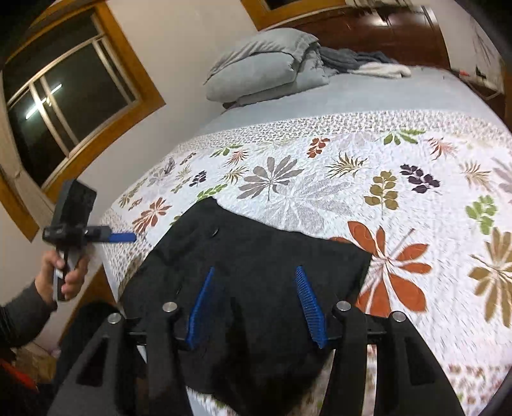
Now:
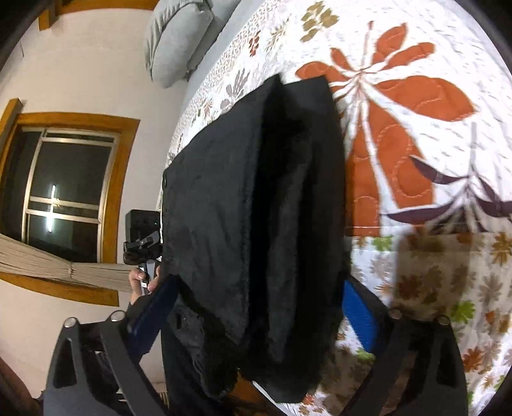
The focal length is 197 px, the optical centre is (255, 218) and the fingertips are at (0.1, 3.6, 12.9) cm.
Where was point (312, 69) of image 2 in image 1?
[361, 231]
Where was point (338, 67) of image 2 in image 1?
[377, 245]
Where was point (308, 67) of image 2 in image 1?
[358, 226]
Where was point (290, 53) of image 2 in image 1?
[350, 199]
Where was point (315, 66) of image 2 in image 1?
[364, 230]
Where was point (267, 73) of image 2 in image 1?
[322, 195]
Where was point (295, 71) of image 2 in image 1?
[348, 221]
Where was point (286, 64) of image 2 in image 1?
[344, 206]
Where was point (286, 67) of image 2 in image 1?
[343, 209]
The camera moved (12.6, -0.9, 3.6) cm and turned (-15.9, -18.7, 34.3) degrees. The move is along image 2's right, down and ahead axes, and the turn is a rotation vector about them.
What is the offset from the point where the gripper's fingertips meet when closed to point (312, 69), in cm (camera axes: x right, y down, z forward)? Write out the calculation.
Match in image 1: (361, 231)
Lens distortion: noticeable, but triangulation still works here
Corrected for the turn = (361, 231) rotated by (15.9, 18.7, -34.3) degrees = (440, 63)
Parallax in x = 440 - 312 = 128 px
Pixels from centre = 440 - 255 = 185 px
Depth = (focal length · move right - pixels from centre · move ahead) / parallax = (197 · 12.6 - 185 · 3.6) / 128 = (2482.2 - 666) / 128 = 1816.2 / 128 = 14.2 cm
Right of the camera ≈ 5.4 cm
Down from the camera ≈ -14.1 cm
From the fingertips = (right, down, depth) - fingertips = (5.4, -14.1, 14.2) - (0.1, 3.6, 12.9) = (5.3, -17.7, 1.3) cm
Would the fingertips close on that exact spot? no
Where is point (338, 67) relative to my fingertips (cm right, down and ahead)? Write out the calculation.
Match in image 1: (377, 245)
Lens distortion: too large to triangulate
Estimated depth ≈ 11.0 cm
Right of the camera ≈ 6.5 cm
Down from the camera ≈ -11.8 cm
From the fingertips = (right, down, depth) - fingertips = (6.5, -11.8, 11.0) - (0.1, 3.6, 12.9) = (6.4, -15.4, -1.9) cm
Would the fingertips close on that exact spot? no
